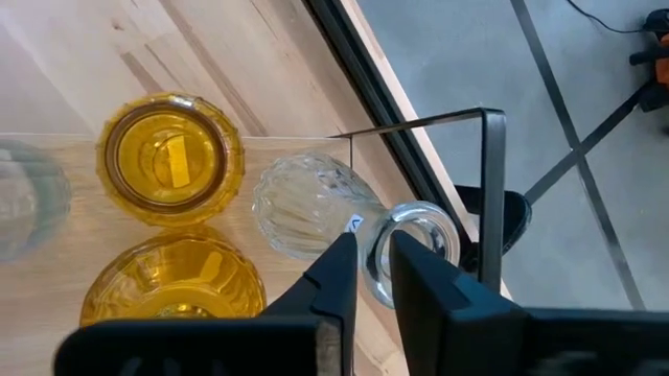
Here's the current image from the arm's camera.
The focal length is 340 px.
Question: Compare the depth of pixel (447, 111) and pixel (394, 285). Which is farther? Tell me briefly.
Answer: Pixel (447, 111).

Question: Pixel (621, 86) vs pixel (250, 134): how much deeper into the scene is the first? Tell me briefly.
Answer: Roughly 150.8 cm farther from the camera.

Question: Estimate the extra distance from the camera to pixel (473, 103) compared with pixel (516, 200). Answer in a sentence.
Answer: I'd say 107.3 cm.

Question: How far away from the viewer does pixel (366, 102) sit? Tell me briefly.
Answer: Around 30.1 cm.

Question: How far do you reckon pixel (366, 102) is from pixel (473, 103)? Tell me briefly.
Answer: Close to 126.1 cm.

